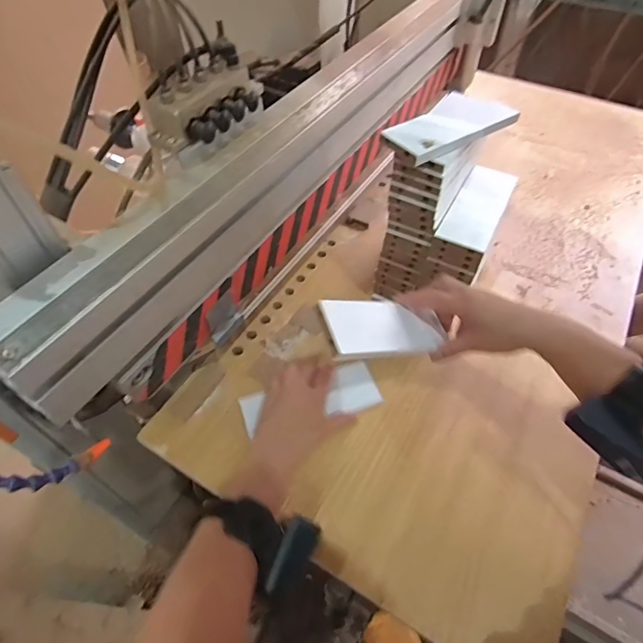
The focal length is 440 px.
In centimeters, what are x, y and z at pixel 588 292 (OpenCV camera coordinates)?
(40.9, -4.5, 67.1)

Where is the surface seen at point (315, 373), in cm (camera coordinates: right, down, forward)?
(-0.7, 6.2, 52.8)

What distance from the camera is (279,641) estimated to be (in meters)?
1.120

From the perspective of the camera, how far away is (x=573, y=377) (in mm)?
420

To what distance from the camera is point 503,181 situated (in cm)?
58.3

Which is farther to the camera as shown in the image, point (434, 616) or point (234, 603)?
point (434, 616)

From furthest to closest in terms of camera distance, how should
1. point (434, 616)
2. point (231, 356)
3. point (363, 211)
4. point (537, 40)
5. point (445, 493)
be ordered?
point (537, 40) > point (363, 211) > point (231, 356) > point (445, 493) > point (434, 616)

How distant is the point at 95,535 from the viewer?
129.0 centimetres

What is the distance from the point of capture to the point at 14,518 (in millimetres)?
1405

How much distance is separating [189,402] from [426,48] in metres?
0.719

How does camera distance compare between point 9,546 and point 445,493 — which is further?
point 9,546

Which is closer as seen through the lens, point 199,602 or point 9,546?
point 199,602

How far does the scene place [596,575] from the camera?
3.301 feet

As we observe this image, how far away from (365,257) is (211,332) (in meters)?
0.330

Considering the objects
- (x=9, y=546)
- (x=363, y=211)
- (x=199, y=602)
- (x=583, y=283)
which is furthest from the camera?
(x=9, y=546)

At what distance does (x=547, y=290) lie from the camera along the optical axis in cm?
67.6

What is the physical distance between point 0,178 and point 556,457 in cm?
61.4

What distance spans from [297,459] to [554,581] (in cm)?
28.5

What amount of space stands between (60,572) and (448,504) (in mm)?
1203

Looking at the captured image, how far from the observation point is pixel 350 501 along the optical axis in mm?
484

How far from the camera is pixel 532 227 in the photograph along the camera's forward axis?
756mm

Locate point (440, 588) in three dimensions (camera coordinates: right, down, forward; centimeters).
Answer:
(12.0, 26.8, 44.1)

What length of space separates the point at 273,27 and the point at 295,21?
0.241 feet
